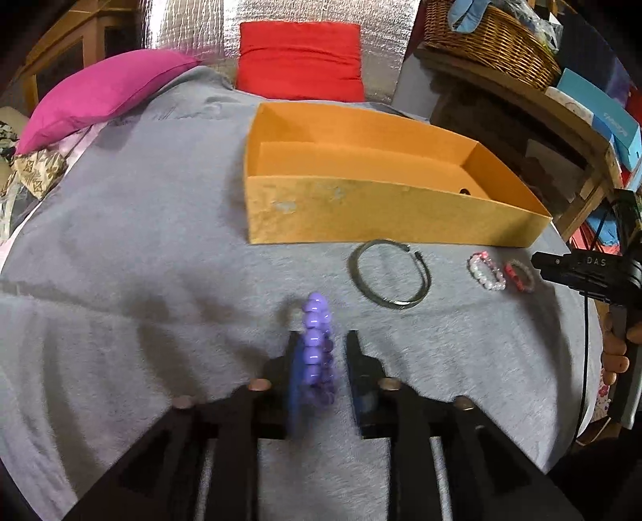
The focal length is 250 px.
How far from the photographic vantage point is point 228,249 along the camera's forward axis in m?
0.19

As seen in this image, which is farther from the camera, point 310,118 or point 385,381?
point 310,118

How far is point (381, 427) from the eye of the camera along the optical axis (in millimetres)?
67

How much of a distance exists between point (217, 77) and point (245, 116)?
20.5 cm

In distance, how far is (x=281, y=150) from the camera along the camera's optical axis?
11.34 inches

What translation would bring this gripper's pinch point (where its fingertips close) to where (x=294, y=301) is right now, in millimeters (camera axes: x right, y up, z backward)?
(-18, 17, -37)

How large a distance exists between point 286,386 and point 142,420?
0.373 ft

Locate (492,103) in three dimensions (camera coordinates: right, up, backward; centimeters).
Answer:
(72.8, 72.7, -65.2)

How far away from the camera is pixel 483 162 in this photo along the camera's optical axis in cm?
32.3

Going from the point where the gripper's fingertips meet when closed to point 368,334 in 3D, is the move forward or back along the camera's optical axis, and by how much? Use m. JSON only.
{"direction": "forward", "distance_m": 0.028}

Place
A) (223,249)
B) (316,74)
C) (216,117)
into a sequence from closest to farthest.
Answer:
1. (223,249)
2. (216,117)
3. (316,74)

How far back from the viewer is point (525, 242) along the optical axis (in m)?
0.24

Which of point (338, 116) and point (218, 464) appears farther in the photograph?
point (338, 116)

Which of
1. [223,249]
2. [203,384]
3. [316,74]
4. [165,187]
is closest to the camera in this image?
[203,384]

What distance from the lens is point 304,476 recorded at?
0.10 meters

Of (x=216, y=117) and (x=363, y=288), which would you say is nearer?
(x=363, y=288)

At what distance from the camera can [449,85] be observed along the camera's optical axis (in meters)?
0.71

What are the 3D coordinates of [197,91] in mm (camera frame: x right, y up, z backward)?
(-267, 398, -371)

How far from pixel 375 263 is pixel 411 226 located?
46 mm

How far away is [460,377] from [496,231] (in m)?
0.17

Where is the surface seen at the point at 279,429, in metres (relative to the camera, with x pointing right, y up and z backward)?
(-0.013, -0.047, -0.064)

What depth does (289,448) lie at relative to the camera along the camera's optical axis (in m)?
0.11

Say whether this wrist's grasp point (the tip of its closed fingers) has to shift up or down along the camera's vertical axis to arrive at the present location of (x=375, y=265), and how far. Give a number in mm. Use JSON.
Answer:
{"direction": "up", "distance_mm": 43}

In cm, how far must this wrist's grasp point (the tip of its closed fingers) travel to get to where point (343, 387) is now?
3.6

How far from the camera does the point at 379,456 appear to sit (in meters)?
0.11

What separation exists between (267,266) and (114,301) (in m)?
0.13

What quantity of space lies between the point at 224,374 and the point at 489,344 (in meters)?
0.20
